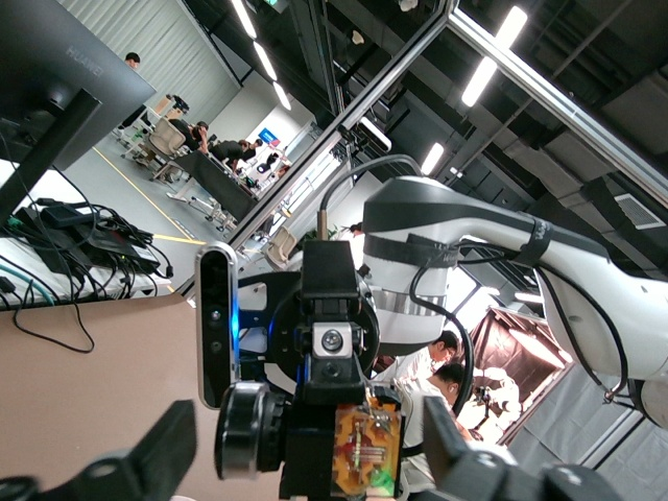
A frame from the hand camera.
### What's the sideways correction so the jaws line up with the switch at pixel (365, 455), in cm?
2.2 cm to the right

